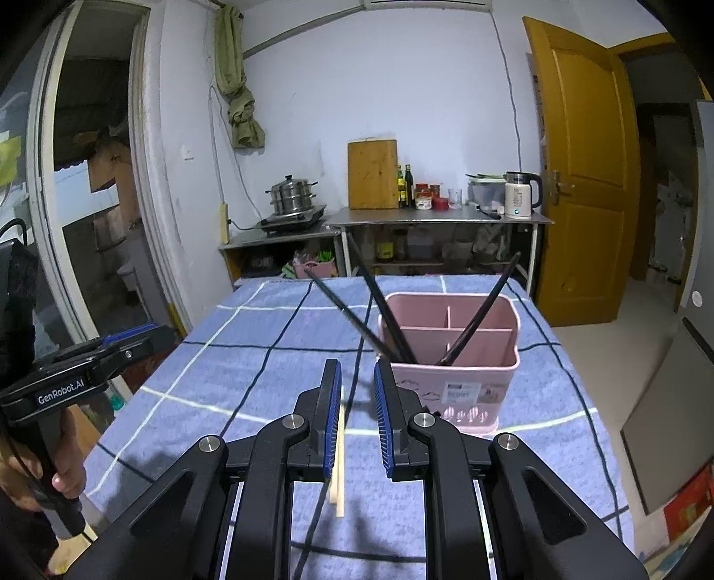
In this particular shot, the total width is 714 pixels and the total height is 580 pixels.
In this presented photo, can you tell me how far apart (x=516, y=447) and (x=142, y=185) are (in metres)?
1.592

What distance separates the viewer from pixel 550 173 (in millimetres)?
1059

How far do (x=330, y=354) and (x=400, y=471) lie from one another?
15.43 inches

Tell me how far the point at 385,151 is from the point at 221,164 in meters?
0.998

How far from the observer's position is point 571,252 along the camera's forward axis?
1213 mm

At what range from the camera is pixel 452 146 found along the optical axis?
1412 millimetres

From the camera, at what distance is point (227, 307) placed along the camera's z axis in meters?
0.657

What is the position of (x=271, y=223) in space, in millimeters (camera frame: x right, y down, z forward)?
(-441, -413, 1391)

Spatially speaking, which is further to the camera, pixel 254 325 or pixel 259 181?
pixel 259 181

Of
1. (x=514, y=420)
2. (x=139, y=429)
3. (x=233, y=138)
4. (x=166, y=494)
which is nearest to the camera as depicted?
(x=166, y=494)

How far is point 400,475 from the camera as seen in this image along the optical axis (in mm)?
65

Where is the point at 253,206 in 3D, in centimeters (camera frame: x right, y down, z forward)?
(-69.5, -64.6, 173.6)

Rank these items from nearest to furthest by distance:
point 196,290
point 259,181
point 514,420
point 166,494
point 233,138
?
point 166,494
point 514,420
point 196,290
point 233,138
point 259,181

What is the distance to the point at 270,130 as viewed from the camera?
1.533 meters

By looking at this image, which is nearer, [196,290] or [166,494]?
[166,494]

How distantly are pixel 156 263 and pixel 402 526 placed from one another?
156.8 cm

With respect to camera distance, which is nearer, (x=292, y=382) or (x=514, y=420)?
(x=514, y=420)

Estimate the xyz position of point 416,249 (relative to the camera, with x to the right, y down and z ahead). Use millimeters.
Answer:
(377, -307, 1622)

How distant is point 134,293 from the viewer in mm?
2452

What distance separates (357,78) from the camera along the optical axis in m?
1.307

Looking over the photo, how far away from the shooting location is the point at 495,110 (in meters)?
1.233

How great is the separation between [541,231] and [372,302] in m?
1.270

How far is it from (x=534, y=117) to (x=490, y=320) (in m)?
1.784
